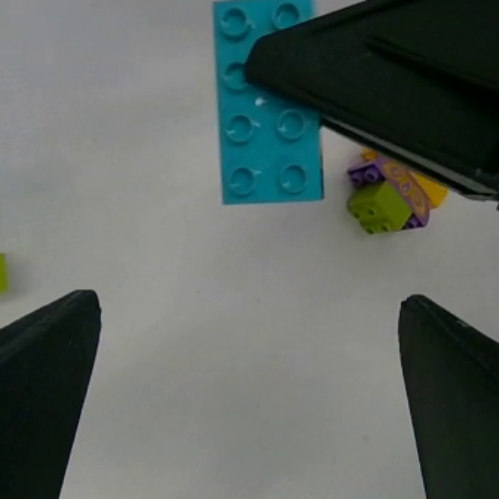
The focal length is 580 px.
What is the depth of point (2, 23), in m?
0.316
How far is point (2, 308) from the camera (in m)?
0.302
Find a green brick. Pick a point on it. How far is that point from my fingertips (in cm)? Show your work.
Where the fingertips would meet: pixel (244, 305), depth ≈ 14.9 cm
Green brick: pixel (376, 207), depth ≈ 40.1 cm
Forward = object depth - fingertip depth = 40.1 - 14.9 = 25.2 cm
Right of the fingertips ≈ 8.2 cm
Down from the fingertips ≈ -3.9 cm
Total distance = √(forward² + right² + down²) = √(25.2² + 8.2² + (-3.9)²) = 26.8 cm
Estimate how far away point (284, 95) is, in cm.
16.8
